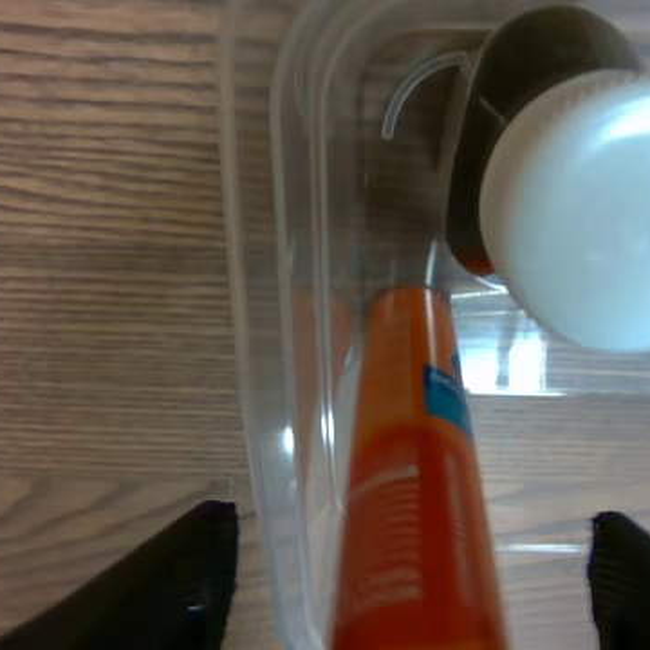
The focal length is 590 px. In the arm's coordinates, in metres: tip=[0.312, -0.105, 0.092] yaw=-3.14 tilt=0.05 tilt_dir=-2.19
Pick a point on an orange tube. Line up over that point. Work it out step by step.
Orange tube: at (417, 596)
Spot straight below the gripper: (404, 533)
Gap right in the image ≈ 0.002 m
Gap up in the image ≈ 0.003 m
Image right, in the arm's axes = (cos(yaw), sin(yaw)) = (cos(-3.14), sin(-3.14)) = (-1.000, -0.002)
Image up, in the arm's axes = (-sin(yaw), cos(yaw)) = (0.002, -1.000)
Move = gap right * image right + gap up * image up = 0.002 * (-1.000, -0.002) + 0.003 * (0.002, -1.000) = (-0.002, -0.003) m
New position = tip + move = (0.312, -0.105) + (-0.002, -0.003) = (0.310, -0.108) m
Distance to move = sqrt((-0.002)^2 + (-0.003)^2) = 0.004 m
Lined up already (within 0.02 m)? 0.004 < 0.02, so yes
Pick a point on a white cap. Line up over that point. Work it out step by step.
White cap: at (631, 190)
Spot straight below the gripper: (404, 533)
Gap right in the image ≈ 0.021 m
Gap up in the image ≈ 0.059 m
Image right, in the arm's axes = (cos(yaw), sin(yaw)) = (cos(-3.14), sin(-3.14)) = (-1.000, -0.002)
Image up, in the arm's axes = (-sin(yaw), cos(yaw)) = (0.002, -1.000)
Move = gap right * image right + gap up * image up = 0.021 * (-1.000, -0.002) + 0.059 * (0.002, -1.000) = (-0.021, -0.059) m
New position = tip + move = (0.312, -0.105) + (-0.021, -0.059) = (0.291, -0.164) m
Distance to move = sqrt((-0.021)^2 + (-0.059)^2) = 0.063 m
Lined up already (within 0.02 m)? 0.063 >= 0.02, so no
